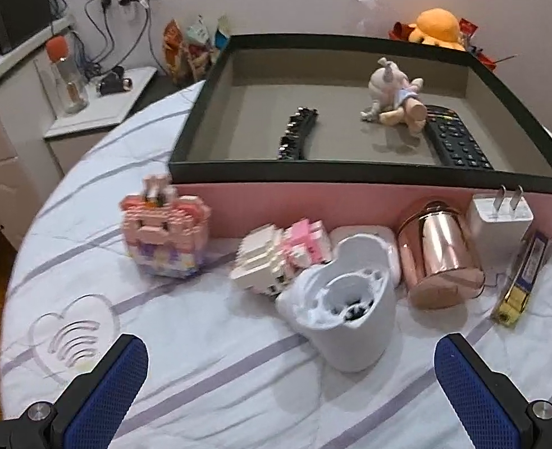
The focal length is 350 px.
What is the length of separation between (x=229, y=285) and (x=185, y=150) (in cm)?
9.0

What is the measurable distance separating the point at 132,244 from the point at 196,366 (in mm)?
81

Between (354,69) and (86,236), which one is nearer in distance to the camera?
(86,236)

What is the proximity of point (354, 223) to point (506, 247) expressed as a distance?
103mm

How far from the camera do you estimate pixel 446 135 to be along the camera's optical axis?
270 millimetres

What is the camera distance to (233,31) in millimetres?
1057

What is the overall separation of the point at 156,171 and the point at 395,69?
0.23 meters

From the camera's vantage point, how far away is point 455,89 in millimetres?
353

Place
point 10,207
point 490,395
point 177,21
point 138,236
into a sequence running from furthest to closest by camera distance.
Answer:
point 177,21
point 10,207
point 138,236
point 490,395

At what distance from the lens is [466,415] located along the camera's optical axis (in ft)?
0.25

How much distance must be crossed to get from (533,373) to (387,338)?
98mm

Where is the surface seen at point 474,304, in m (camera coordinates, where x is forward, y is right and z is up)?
(0.184, 0.121, -0.048)

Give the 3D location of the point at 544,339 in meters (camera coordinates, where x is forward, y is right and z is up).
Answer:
(0.159, 0.167, -0.070)

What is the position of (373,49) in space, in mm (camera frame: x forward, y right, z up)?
(342, 107, 196)

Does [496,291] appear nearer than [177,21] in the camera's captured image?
Yes

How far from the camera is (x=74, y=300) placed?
19.2 centimetres

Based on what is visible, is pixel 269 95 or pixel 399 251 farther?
pixel 269 95

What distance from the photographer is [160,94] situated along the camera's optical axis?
1.03 m

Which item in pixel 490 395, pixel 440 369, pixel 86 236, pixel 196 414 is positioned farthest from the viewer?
pixel 86 236

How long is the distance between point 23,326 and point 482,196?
1.001 feet

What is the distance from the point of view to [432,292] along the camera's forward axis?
0.572 feet

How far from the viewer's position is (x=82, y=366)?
0.16 meters

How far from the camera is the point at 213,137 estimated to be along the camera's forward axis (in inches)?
11.37
